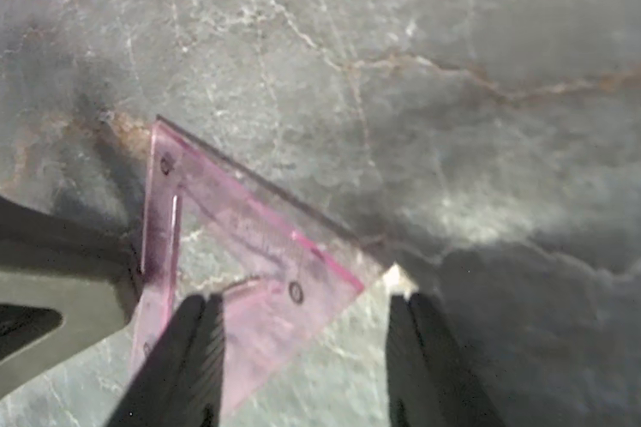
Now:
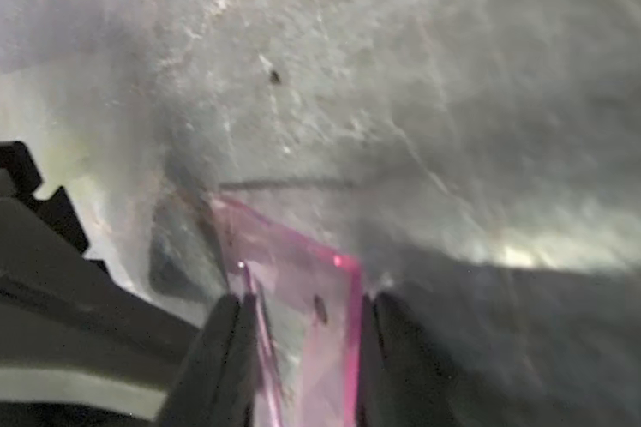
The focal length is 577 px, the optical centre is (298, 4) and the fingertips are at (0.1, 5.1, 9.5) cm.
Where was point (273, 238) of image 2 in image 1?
[169, 133]
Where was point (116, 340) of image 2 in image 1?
[21, 243]
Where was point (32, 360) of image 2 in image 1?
out of view
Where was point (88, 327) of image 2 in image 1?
out of view
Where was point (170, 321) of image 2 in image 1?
[72, 227]
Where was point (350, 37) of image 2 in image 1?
out of view
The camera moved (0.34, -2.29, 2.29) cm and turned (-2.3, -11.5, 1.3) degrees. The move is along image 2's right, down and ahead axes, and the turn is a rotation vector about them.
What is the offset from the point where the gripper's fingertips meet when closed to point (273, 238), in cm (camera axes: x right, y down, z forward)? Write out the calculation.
Same point in image 1: (169, 133)
Lens distortion: small
Without the rotation = (169, 133) rotated by (2.3, 11.5, -1.3) degrees = (290, 108)
Parallax in y = 108 - 238 = -130 px
Pixels from centre = 108 - 4 = 104 px
Depth = (focal length × move down - pixels from centre × move ahead) / parallax = (577 × (-2.29) - 104 × 2.29) / (-130) = (-1321.33 - 238.16) / (-130) = -1559.49 / (-130) = 12.0 cm
Right of the camera ≈ -0.5 cm
Down from the camera ≈ 4.5 cm
From the fingertips = (right, down, depth) - fingertips = (-0.5, 4.5, 12.0) - (0.1, 5.1, 9.5) = (-0.6, -0.6, 2.5) cm
Between the fingers? no
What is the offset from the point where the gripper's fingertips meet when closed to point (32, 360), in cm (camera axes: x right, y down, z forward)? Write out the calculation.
Same point in image 1: out of view, so can't triangulate
Estimated depth ≈ 11.6 cm
Right of the camera ≈ -5.4 cm
Down from the camera ≈ 6.7 cm
From the fingertips = (right, down, depth) - fingertips = (-5.4, 6.7, 11.6) - (0.1, 5.1, 9.5) = (-5.5, 1.6, 2.1) cm
Between the fingers? no
